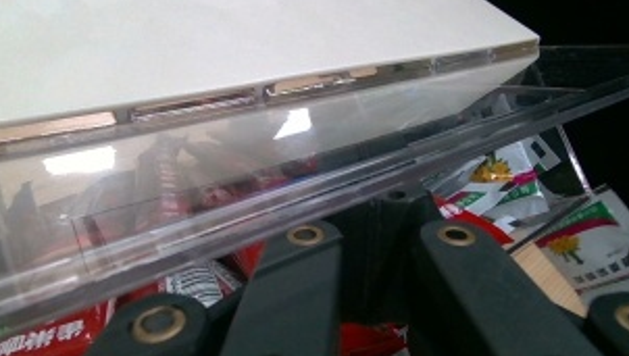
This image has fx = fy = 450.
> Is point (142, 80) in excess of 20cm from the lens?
no
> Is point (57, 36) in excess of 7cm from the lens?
yes
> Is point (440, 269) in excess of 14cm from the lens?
no
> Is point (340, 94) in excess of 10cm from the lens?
yes
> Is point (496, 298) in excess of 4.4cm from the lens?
yes
